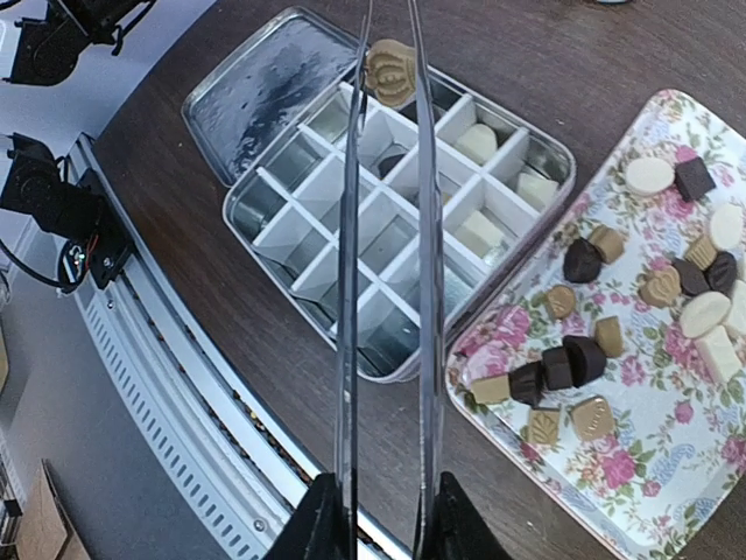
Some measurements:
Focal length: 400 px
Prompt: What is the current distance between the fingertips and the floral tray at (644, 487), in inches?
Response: 8.4

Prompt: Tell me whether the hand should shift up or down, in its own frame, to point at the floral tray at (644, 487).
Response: down

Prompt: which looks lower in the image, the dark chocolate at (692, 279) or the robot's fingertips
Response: the robot's fingertips

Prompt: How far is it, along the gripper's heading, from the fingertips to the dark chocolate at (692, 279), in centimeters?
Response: 12.1

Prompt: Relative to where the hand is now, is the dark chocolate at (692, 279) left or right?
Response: right

